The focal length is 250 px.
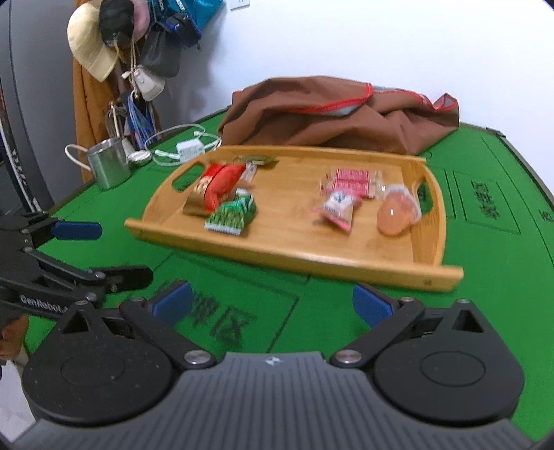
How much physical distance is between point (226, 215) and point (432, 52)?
77.7 cm

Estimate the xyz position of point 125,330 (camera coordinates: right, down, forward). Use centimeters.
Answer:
(-5.3, 4.0, 7.6)

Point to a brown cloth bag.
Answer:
(339, 110)

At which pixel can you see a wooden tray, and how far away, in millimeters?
[287,256], 223 millimeters

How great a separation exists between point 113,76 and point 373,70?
972 mm

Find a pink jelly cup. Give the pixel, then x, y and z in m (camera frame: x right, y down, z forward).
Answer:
(398,211), at (0.126, -0.010, 0.238)

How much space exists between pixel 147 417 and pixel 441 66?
900 mm

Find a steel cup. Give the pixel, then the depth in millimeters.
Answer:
(107, 166), 442 millimeters

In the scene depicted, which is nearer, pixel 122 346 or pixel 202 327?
pixel 122 346

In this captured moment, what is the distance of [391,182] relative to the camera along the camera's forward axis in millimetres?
339

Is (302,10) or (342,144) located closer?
(342,144)

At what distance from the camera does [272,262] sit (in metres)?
0.237

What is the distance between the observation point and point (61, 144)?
0.898 metres

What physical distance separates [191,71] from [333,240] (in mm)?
1073

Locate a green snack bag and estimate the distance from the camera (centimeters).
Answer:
[232, 213], 27.5 centimeters

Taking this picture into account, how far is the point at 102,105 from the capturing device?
2.580 feet

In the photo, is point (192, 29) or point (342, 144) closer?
point (342, 144)

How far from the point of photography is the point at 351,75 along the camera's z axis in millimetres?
720

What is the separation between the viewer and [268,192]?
1.136 feet

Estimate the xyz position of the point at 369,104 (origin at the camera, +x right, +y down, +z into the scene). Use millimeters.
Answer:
(176, -211, 414)

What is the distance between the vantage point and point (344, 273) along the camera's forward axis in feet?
0.699

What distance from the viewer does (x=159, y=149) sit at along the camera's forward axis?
624mm
